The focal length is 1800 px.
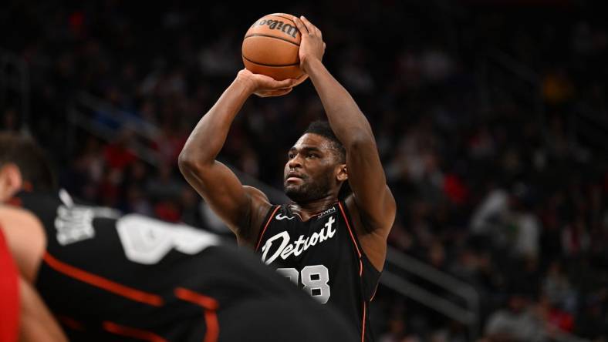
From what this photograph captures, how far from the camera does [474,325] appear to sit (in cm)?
2091

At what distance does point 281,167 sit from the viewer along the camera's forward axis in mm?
24250

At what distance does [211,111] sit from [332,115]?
0.72 metres

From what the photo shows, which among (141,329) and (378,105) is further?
(378,105)

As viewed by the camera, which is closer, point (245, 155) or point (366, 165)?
point (366, 165)

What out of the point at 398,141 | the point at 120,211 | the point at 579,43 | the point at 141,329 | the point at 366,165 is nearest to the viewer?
the point at 141,329

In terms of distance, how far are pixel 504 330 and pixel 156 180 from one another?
14.8 metres

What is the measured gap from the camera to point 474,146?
96.3 ft

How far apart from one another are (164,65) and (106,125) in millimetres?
4131

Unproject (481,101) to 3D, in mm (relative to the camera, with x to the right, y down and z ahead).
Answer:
(3256, -1278, 32969)

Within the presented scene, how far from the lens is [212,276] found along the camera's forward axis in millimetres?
5086

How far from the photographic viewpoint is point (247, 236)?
29.8 feet

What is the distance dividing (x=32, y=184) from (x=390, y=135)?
23216mm

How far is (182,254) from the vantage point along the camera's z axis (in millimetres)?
5180

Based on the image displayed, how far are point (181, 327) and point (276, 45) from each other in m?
4.39

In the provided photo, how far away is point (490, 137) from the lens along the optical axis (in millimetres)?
29687

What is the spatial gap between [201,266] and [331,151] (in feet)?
13.8

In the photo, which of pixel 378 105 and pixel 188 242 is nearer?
pixel 188 242

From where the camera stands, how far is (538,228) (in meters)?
26.1

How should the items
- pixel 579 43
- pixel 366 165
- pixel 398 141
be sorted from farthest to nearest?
pixel 579 43 > pixel 398 141 > pixel 366 165

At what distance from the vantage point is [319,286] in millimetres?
8383

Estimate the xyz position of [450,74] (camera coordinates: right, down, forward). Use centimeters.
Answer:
(273, -181, 3359)

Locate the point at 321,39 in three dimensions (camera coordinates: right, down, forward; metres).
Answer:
(0.09, -0.70, 9.56)
